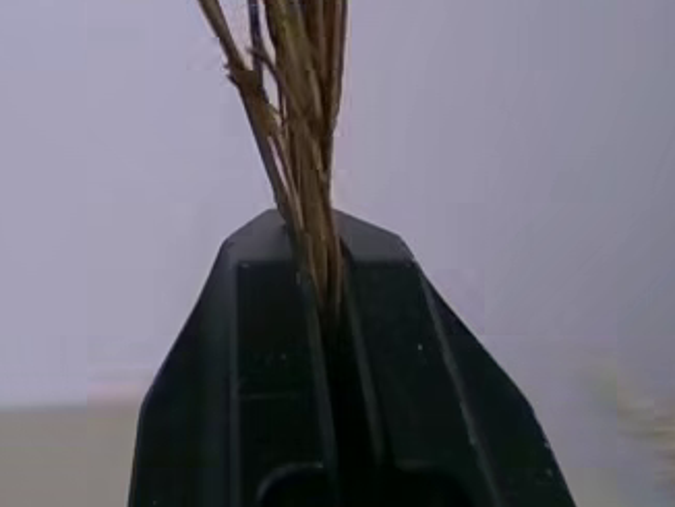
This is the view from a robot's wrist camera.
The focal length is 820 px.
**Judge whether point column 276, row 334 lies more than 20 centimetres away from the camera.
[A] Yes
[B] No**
B

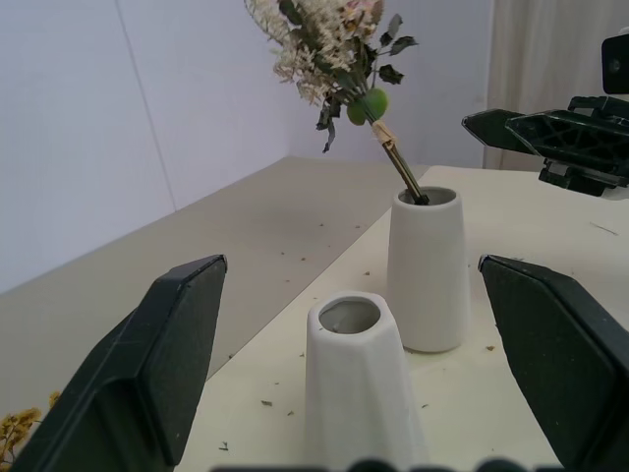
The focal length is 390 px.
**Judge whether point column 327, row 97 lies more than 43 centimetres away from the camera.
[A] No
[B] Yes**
A

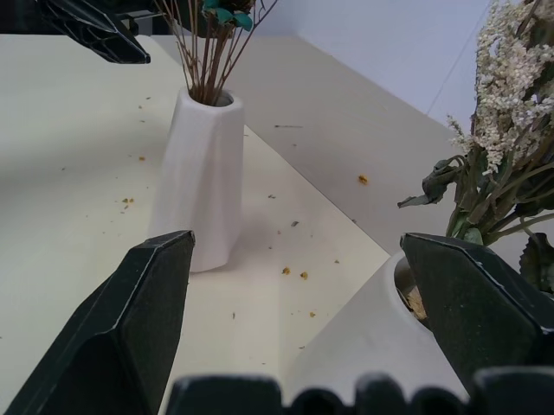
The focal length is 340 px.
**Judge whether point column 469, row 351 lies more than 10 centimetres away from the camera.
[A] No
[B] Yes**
A

